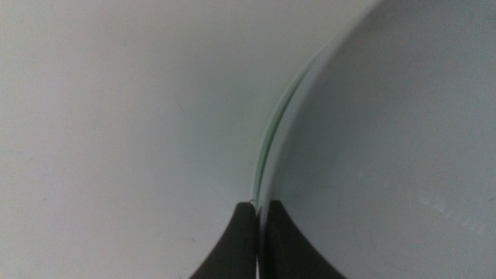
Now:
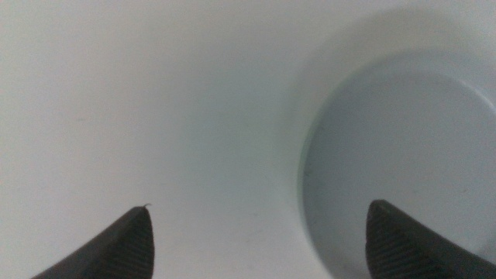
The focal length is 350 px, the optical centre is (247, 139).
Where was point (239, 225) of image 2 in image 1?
[180, 250]
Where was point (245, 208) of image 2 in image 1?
[188, 226]
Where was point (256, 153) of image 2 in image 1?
[205, 151]
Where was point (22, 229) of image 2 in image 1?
out of view
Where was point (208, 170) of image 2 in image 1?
[135, 174]
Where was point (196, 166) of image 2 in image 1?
[116, 168]
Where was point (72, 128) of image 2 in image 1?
out of view
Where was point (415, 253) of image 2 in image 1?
on the gripper
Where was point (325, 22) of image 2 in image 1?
out of view
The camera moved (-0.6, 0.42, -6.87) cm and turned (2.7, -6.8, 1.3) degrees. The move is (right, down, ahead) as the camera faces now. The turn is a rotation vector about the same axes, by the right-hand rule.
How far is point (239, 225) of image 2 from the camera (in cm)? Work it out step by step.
In image 1: (180, 250)
Lens distortion: small
With the camera's turn undone = (180, 250) rotated by (-2.7, 6.8, -1.3) degrees = (224, 268)
Shift in y = 268 - 225 = 43 px
Pixels from centre = 268 - 139 = 129 px
Depth = (focal length × move down - pixels from centre × move ahead) / shift = (350 × 0.42 - 129 × (-6.87)) / 43 = (147 - (-886.23)) / 43 = 1033.23 / 43 = 24.0 cm
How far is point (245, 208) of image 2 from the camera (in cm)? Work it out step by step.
In image 1: (188, 226)
Lens distortion: small
With the camera's turn undone = (188, 226) rotated by (-2.7, 6.8, -1.3) degrees = (232, 243)
Shift in y = 243 - 208 = 35 px
Pixels from centre = 243 - 139 = 104 px
Depth = (focal length × move down - pixels from centre × move ahead) / shift = (350 × 0.42 - 104 × (-6.87)) / 35 = (147 - (-714.48)) / 35 = 861.48 / 35 = 24.6 cm
